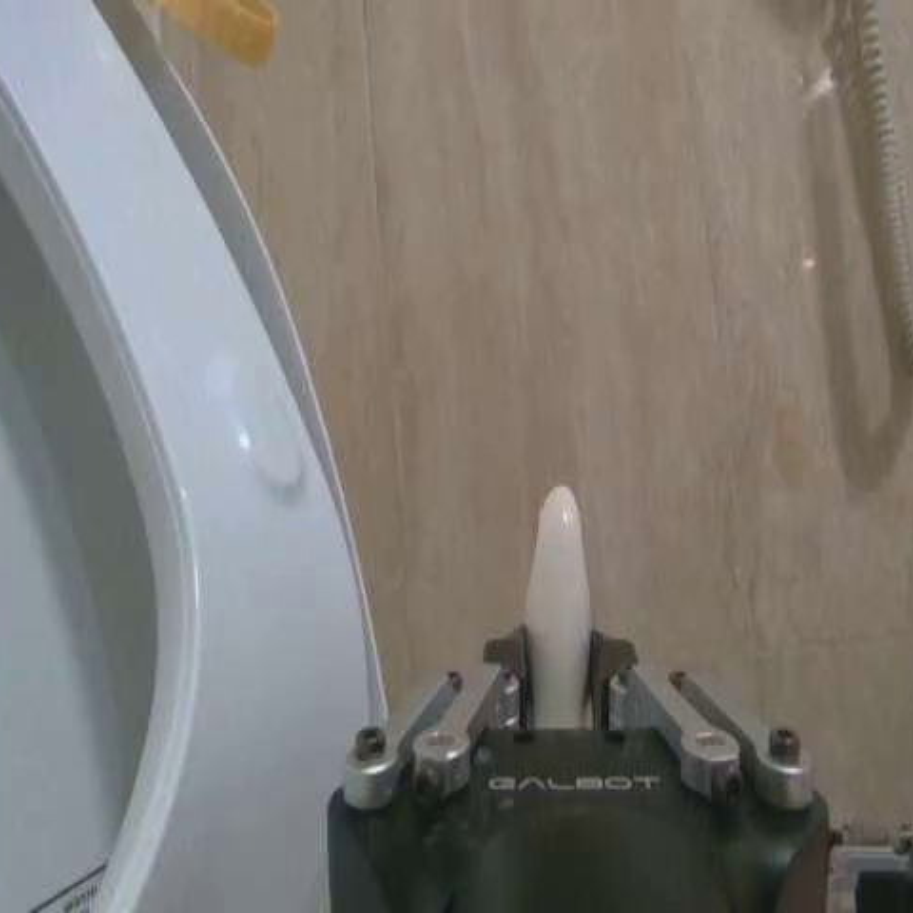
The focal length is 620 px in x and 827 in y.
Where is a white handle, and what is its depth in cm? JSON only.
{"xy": [558, 560], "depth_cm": 20.9}
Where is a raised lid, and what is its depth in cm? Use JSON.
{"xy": [37, 482], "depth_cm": 18.8}
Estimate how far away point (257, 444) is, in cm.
22.9
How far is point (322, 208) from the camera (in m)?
0.63
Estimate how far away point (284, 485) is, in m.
0.23
